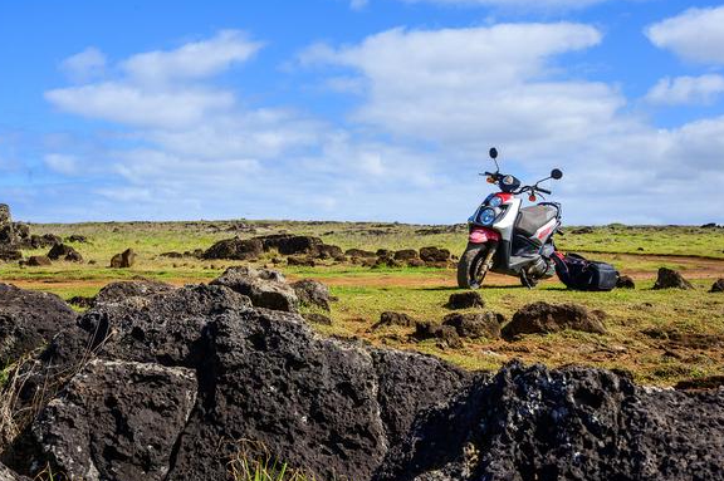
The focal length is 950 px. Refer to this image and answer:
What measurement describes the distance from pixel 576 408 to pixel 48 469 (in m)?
2.96

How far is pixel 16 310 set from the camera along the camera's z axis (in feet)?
26.5

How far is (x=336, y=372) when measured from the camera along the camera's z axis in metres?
5.35

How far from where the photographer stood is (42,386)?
6.23 m

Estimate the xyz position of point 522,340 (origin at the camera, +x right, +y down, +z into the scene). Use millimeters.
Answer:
(2093, 1313, 12360)

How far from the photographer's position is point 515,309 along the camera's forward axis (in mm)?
16084

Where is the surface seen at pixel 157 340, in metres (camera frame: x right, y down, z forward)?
(-1.28, 0.63, 5.92)

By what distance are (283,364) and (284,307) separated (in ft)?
24.7

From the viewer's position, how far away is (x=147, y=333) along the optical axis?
598 centimetres

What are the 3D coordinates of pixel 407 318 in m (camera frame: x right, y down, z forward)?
(0.66, 1.12, 13.62)

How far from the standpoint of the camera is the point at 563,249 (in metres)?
43.5

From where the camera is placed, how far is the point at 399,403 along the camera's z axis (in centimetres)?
547

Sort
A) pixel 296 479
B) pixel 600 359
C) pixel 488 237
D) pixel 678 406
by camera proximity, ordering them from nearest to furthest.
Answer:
pixel 678 406
pixel 296 479
pixel 600 359
pixel 488 237

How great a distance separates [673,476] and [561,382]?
0.51m

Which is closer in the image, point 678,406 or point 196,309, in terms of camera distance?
point 678,406

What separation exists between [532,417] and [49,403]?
9.56 feet

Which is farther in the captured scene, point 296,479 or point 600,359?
point 600,359

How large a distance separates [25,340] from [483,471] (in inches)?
217

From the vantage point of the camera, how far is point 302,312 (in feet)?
46.2

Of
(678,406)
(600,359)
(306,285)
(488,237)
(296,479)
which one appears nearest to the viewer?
(678,406)

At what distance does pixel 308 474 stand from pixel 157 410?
0.92 meters

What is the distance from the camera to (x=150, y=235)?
60.0 m
